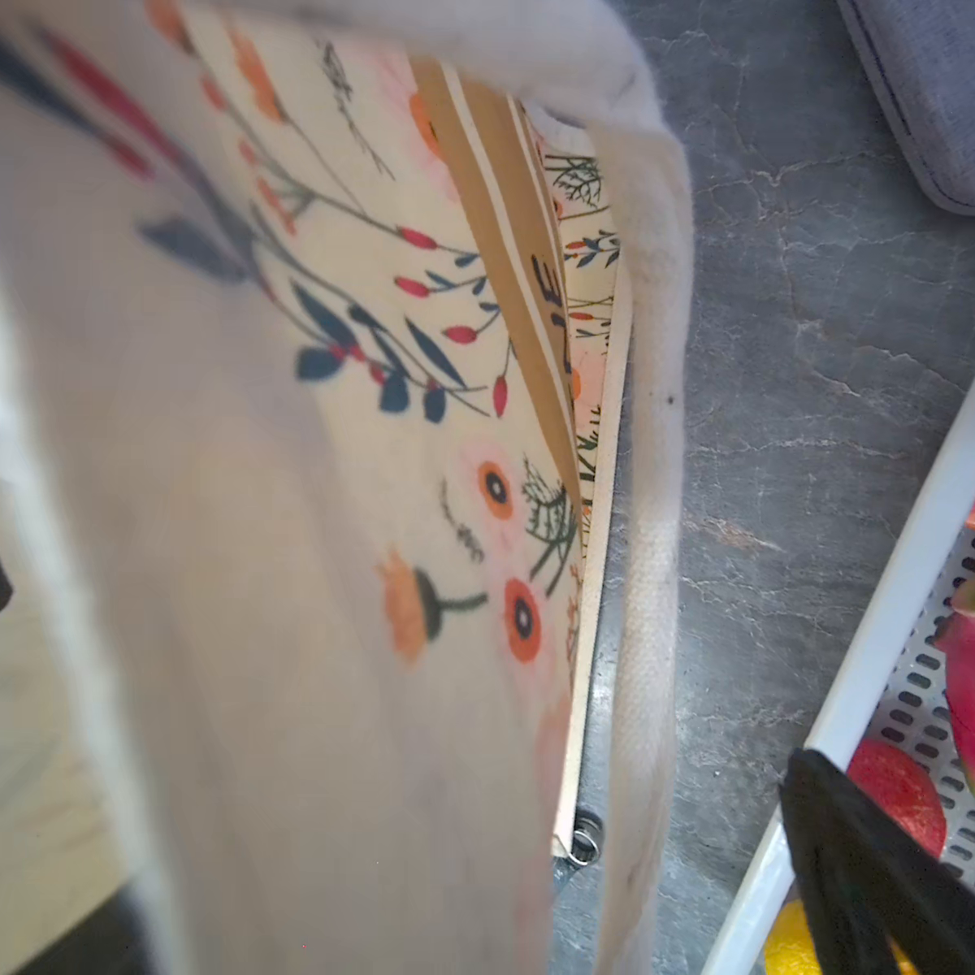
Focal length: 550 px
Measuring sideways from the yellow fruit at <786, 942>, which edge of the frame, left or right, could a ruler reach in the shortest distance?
Right
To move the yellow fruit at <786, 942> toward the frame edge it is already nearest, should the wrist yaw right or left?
Left
